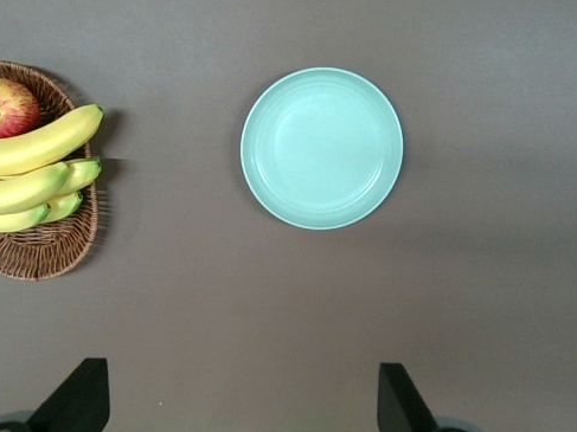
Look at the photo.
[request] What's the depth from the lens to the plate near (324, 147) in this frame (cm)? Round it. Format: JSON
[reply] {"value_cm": 58}
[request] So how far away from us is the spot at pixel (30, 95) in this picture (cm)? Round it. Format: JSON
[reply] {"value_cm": 53}
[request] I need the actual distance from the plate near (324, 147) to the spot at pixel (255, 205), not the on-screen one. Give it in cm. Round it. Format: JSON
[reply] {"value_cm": 12}
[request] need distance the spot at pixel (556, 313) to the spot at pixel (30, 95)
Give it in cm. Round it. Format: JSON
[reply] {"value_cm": 74}
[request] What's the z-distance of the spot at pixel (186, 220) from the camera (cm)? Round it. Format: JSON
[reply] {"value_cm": 61}
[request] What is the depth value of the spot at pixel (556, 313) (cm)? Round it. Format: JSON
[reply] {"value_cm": 65}
